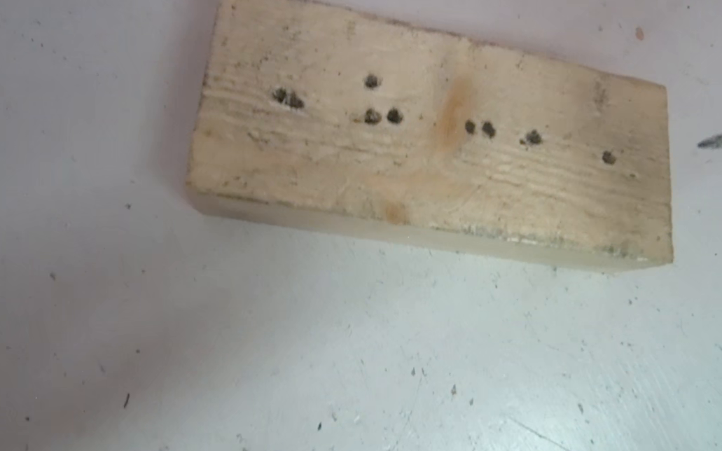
> The wood block located at (x=427, y=132) further away than point (x=691, y=219)? Return a boolean.
False
> Which is the more faraway one, point (x=639, y=101) or point (x=713, y=71)?
point (x=713, y=71)
> Depth estimate for point (x=470, y=133), please. (Unit: centimetres) Just the number.
18.8
> I'd like the distance from the camera to point (x=386, y=401). (Unit: centimetres) Just the number.
20.2
> depth from camera for point (x=244, y=223)
(Unit: centimetres) Just the number.
20.5
> Along the viewing direction, how far away is point (x=343, y=288)? (Unit: centimetres) Just the number.
20.8
